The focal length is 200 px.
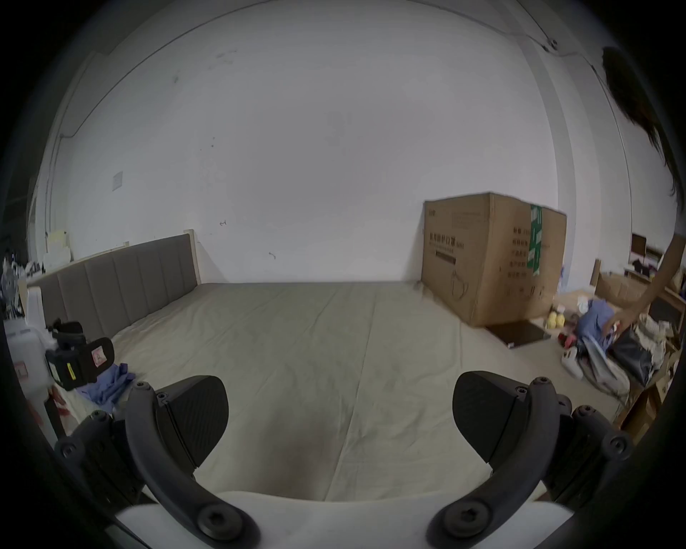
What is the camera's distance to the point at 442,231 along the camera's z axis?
35.95 inches

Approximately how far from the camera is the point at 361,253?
119.2 cm

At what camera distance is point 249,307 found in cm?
84.8

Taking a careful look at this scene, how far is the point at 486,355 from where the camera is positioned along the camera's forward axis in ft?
1.59

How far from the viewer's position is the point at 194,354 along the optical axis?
0.49 m

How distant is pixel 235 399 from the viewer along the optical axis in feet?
1.20

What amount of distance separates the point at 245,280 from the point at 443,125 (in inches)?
63.87

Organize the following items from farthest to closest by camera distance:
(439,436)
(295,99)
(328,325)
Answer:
1. (295,99)
2. (328,325)
3. (439,436)

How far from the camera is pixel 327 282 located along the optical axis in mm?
1184

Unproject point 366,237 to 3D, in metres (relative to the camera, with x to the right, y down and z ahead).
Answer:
(0.136, -0.217, 1.167)

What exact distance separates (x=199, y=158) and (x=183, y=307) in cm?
97.8

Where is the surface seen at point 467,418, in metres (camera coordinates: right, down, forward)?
(0.054, 0.062, 0.063)

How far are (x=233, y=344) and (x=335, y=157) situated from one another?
1.05 meters

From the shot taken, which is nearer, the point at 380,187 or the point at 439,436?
the point at 439,436

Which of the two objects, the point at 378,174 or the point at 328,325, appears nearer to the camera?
the point at 328,325

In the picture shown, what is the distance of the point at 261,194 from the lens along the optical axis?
1092 millimetres

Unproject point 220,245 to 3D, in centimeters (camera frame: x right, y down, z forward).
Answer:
(-80.2, -19.5, 116.8)

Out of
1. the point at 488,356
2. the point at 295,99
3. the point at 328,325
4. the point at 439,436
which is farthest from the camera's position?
the point at 295,99

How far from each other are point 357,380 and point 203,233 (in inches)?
51.53

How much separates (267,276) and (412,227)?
3.095 feet

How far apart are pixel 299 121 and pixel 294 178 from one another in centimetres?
36.5

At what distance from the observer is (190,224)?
1.12 meters

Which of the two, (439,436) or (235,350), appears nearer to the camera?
(439,436)
